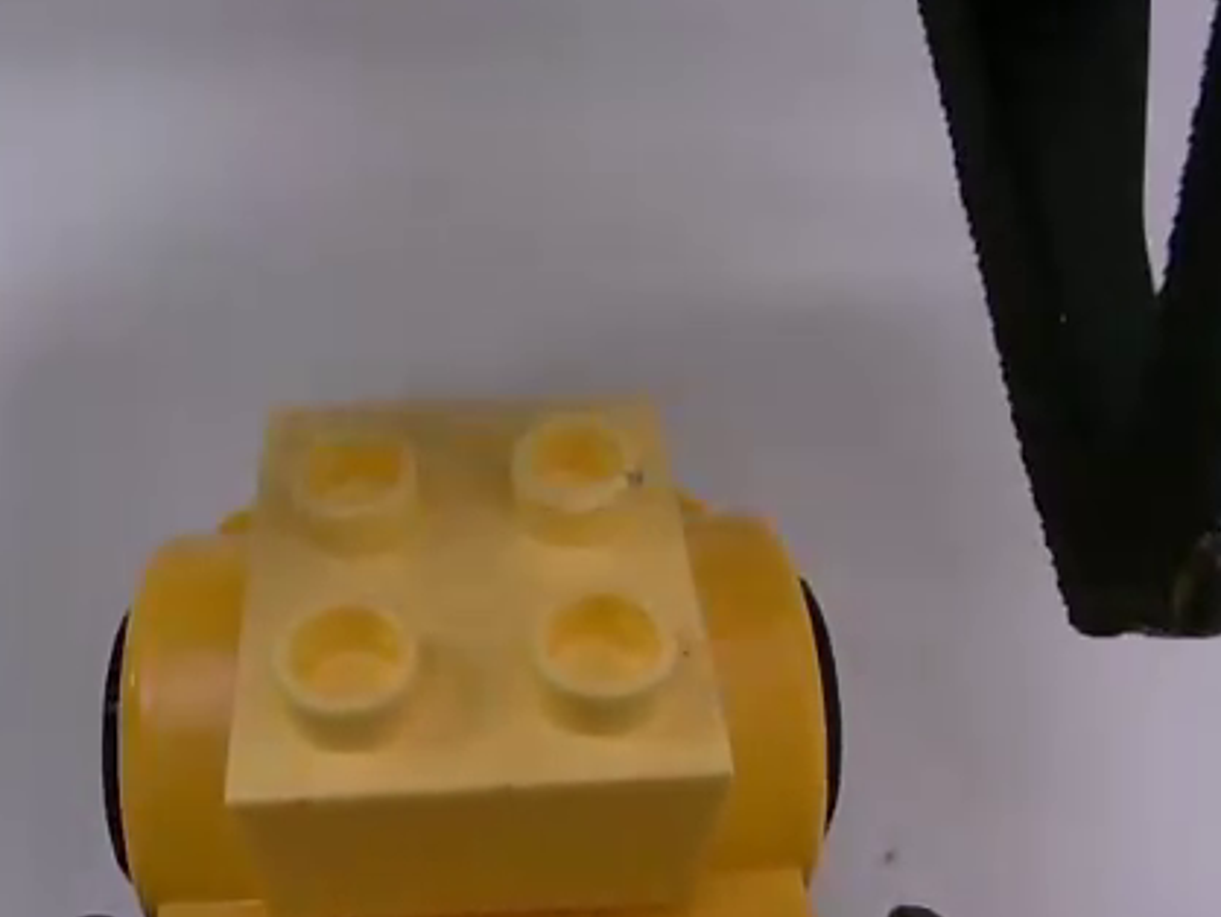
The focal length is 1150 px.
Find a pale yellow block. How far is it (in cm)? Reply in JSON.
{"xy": [471, 678], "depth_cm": 7.6}
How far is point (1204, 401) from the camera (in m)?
0.071
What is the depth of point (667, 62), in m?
0.205
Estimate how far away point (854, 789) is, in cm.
11.7
